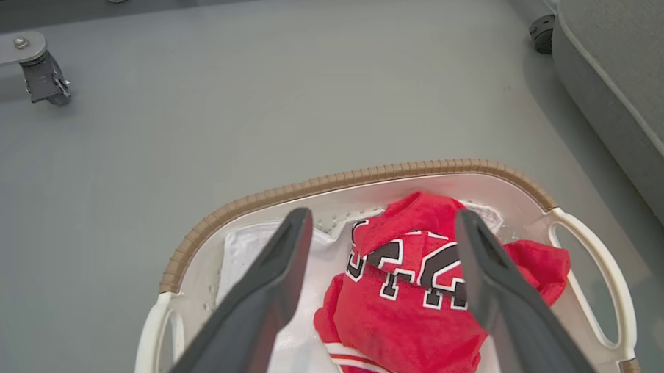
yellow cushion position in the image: not visible
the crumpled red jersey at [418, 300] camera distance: 0.250 meters
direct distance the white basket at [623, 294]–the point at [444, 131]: 0.313 meters
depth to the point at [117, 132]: 0.462 meters
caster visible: true
